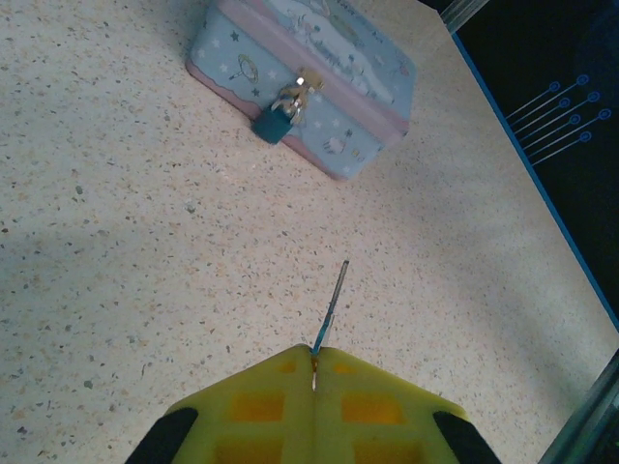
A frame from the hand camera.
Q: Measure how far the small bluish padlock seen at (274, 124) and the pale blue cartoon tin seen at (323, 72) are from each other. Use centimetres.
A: 5.4 cm.
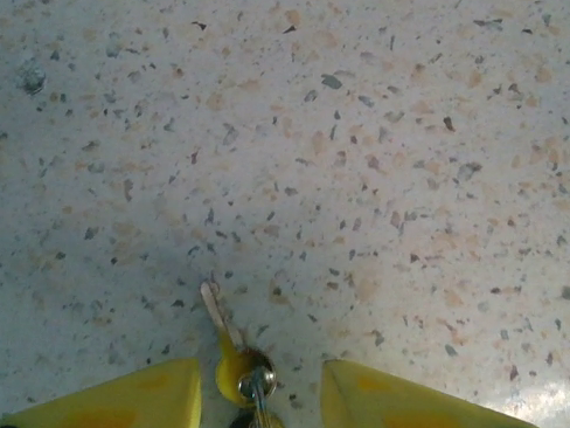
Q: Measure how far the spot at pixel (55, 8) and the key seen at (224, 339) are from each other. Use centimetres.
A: 8.9 cm.
